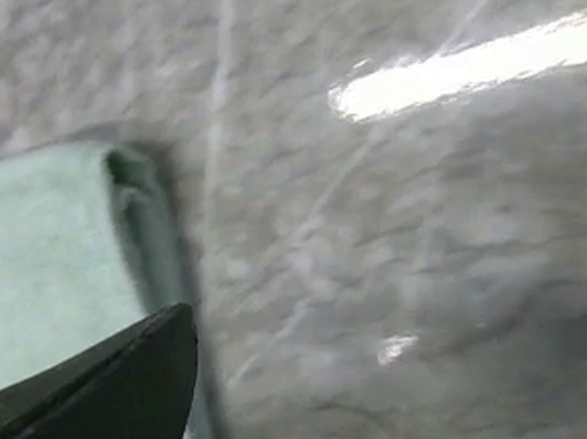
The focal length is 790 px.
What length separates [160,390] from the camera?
5.25 inches

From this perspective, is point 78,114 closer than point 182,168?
No

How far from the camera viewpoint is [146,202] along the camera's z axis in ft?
0.806

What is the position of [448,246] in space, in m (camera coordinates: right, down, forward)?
(0.037, 0.006, 0.186)

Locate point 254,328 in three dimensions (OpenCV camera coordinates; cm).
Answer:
(-1.1, 3.2, 23.5)

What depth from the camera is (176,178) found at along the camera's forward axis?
9.74 inches

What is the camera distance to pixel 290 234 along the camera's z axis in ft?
0.721

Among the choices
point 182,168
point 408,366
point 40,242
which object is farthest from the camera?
point 40,242

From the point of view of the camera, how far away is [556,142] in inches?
6.43

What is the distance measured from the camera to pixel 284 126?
0.215 metres

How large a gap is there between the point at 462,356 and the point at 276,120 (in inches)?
3.18

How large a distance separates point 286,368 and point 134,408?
11.0cm

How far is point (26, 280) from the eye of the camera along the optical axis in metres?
0.283

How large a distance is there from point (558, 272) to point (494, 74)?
0.046 metres

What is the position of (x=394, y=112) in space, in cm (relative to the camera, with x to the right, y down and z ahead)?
(2.5, -2.6, 19.0)

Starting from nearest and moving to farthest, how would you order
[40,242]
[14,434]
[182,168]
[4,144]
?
[14,434]
[182,168]
[40,242]
[4,144]

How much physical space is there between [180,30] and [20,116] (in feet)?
0.298

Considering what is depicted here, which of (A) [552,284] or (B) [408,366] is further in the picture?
(B) [408,366]

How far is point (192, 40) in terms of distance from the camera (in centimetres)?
23.4

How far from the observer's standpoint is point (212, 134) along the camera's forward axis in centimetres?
23.4

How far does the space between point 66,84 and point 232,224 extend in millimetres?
86

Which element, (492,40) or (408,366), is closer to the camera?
(492,40)

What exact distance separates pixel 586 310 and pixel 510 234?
24mm
